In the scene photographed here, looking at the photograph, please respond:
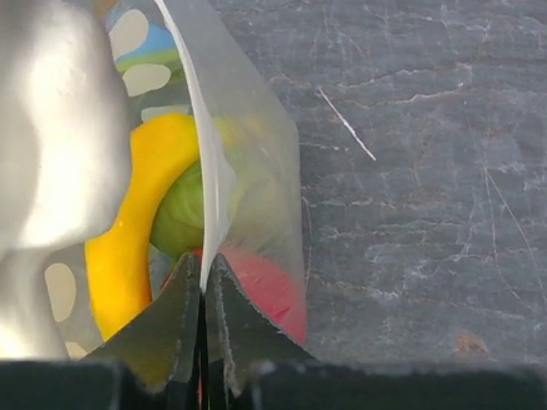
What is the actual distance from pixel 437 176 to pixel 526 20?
0.144 metres

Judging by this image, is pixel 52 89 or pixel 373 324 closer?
pixel 52 89

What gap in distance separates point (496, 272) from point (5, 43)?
1.124ft

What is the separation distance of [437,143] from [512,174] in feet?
0.176

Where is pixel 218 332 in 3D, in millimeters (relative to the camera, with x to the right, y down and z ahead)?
(-9, 21, 90)

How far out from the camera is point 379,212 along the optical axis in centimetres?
38.2

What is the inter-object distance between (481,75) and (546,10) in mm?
76

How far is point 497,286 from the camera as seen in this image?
0.369m

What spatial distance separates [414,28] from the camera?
42.3 centimetres

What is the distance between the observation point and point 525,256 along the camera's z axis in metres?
0.375

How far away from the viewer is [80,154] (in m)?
0.112

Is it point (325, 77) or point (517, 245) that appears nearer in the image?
point (517, 245)

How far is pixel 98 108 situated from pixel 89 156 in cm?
1.0

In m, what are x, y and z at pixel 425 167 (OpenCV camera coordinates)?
(0.104, -0.026, 0.392)

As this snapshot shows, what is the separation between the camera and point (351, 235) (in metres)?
0.377

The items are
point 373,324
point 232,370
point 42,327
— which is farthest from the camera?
point 373,324

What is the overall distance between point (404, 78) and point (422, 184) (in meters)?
0.083

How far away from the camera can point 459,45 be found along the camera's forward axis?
420mm

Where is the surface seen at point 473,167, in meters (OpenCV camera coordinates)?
(0.136, -0.026, 0.392)

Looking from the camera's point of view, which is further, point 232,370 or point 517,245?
point 517,245

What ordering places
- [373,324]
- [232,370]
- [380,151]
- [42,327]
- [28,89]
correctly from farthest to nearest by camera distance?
[380,151] > [373,324] > [42,327] > [28,89] > [232,370]

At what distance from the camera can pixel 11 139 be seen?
0.106 m

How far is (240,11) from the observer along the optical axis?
1.396 feet
